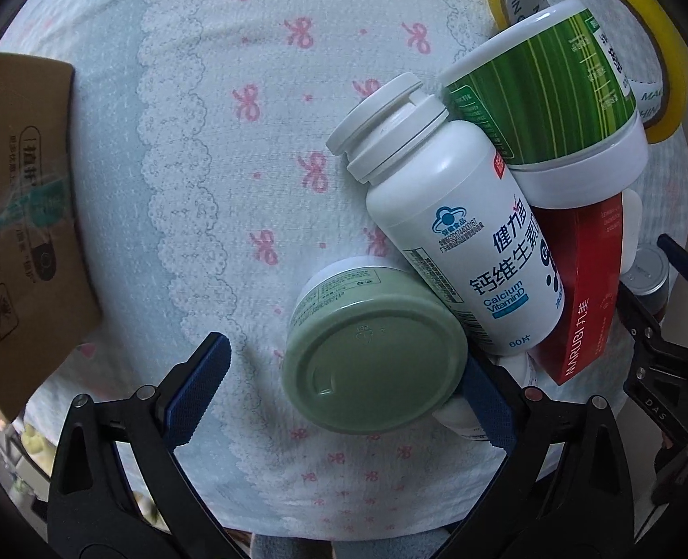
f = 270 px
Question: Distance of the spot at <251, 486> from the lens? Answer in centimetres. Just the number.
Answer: 17.0

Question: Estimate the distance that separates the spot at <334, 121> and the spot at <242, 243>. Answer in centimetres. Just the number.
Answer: 6.0

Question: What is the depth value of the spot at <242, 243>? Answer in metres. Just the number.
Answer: 0.104

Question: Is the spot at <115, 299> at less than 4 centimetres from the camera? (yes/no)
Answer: no

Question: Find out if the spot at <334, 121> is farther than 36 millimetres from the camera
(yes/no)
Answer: yes

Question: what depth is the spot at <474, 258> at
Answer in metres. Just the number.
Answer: 0.075

